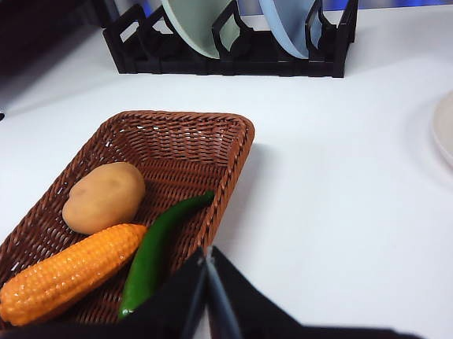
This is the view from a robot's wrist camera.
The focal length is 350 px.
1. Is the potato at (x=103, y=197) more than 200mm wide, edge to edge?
No.
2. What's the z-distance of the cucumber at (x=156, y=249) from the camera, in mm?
Looks like 317mm.
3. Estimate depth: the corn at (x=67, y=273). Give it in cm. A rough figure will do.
I'd estimate 31cm.
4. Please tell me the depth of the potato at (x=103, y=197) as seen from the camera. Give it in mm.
That's 349mm.
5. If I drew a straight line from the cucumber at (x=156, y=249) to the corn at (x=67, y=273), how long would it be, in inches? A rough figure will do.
3in
